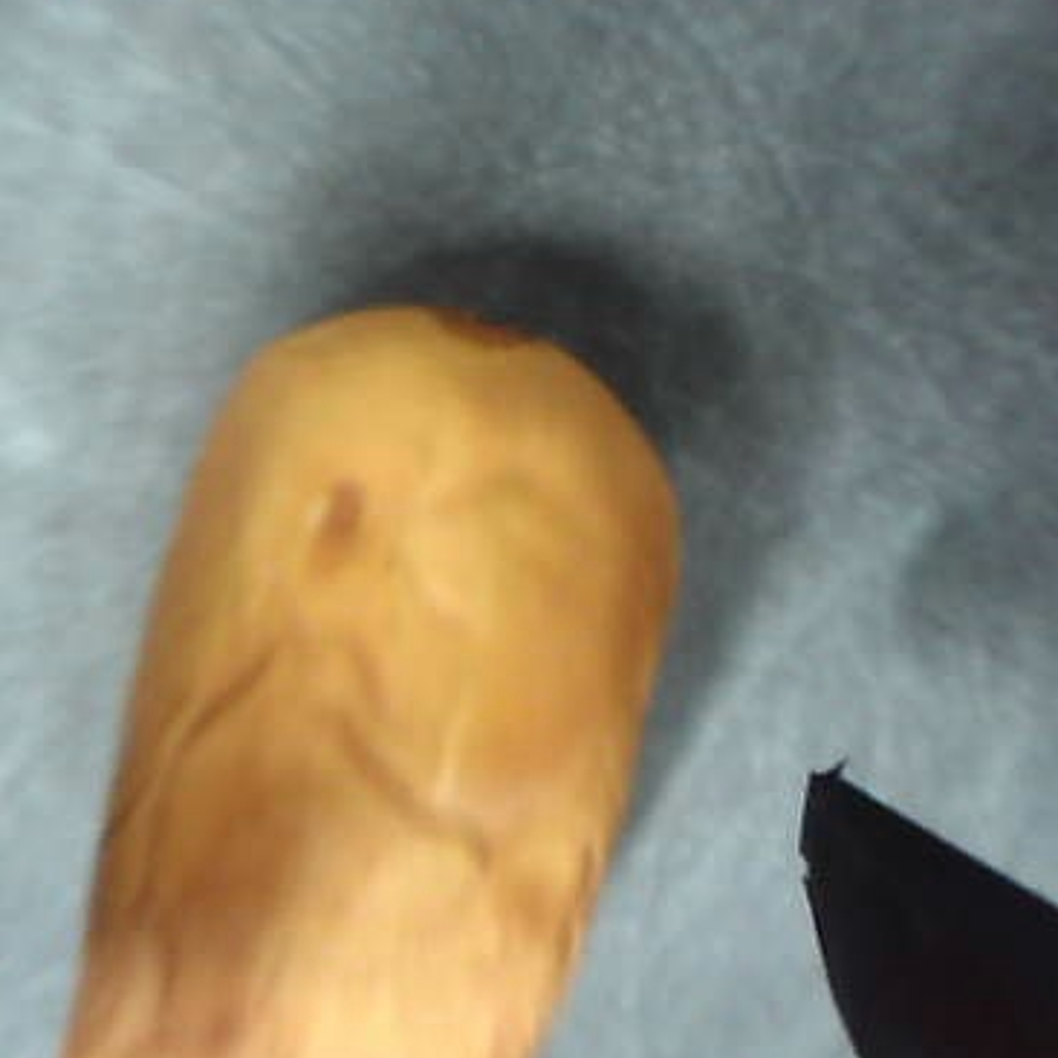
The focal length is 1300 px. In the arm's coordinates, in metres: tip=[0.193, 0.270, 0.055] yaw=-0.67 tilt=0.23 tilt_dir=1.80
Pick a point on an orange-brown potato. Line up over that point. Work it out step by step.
Orange-brown potato: pixel (388, 700)
Spot straight below the gripper: (401, 823)
Error right in the image ≈ 0.001 m
Error up in the image ≈ 0.017 m
Image right, in the arm's axes = (cos(yaw), sin(yaw)) = (cos(-0.67), sin(-0.67)) = (0.784, -0.621)
Image up, in the arm's axes = (-sin(yaw), cos(yaw)) = (0.621, 0.784)
Move = error right * image right + error up * image up = 0.001 * (0.784, -0.621) + 0.017 * (0.621, 0.784) = (0.011, 0.013) m
New position = tip + move = (0.193, 0.270) + (0.011, 0.013) = (0.204, 0.283) m
Distance to move = sqrt(0.011^2 + 0.013^2) = 0.017 m
Lined up before moving (within 0.02 m)? 0.017 < 0.02, so yes
